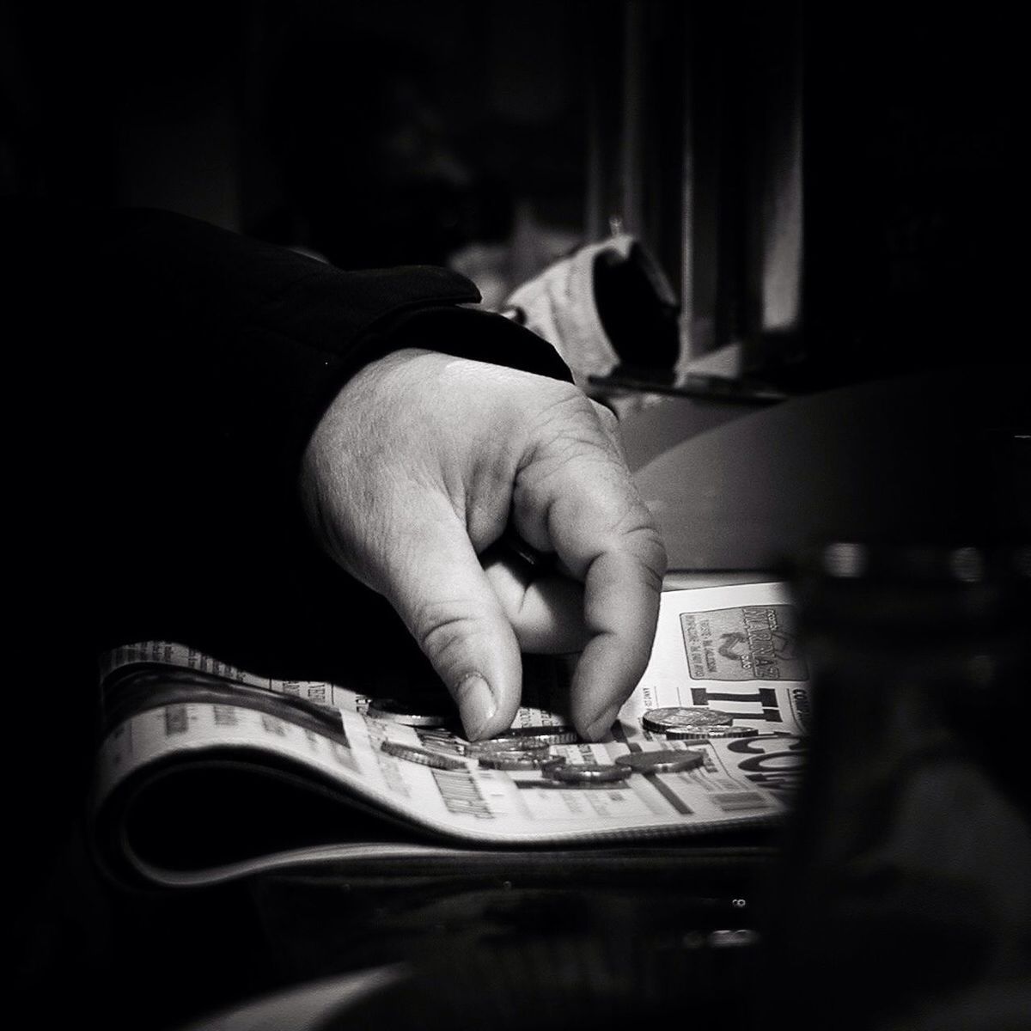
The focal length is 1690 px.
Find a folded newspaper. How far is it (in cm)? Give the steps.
Pixel: (376, 800)
Endpoints: (98, 790), (804, 722)
Size in pixels = sqrt((804 - 98)^2 + (790 - 722)^2) = 709 px
Physical size: about 17.3 cm
Distance = focal length * physical size / size in pixels = 1690 * 17.3 / 709 = 41.2 cm
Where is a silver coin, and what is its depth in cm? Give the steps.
Pixel: (685, 717)
Endpoints: (641, 718), (733, 716)
Size in pixels = sqrt((733 - 641)^2 + (718 - 716)^2) = 92 px
Physical size: about 2.7 cm
Distance = focal length * physical size / size in pixels = 1690 * 2.7 / 92 = 49.6 cm
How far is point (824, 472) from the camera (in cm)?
66.3
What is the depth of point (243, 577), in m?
0.564
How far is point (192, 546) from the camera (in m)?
0.574
